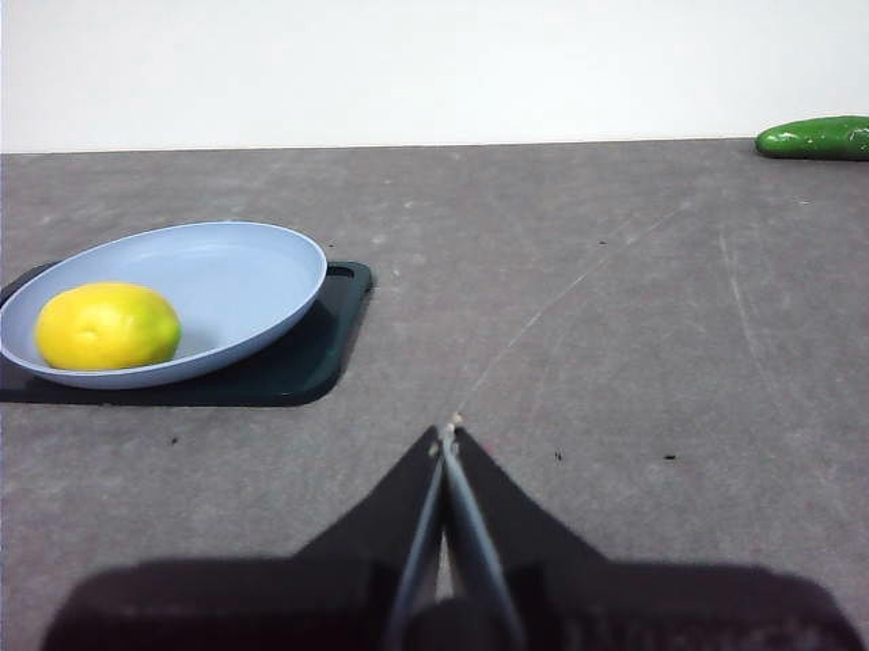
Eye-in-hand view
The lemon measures 4.9 cm across.
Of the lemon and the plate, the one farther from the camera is the plate.
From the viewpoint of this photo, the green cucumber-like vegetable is 64.2 cm away.
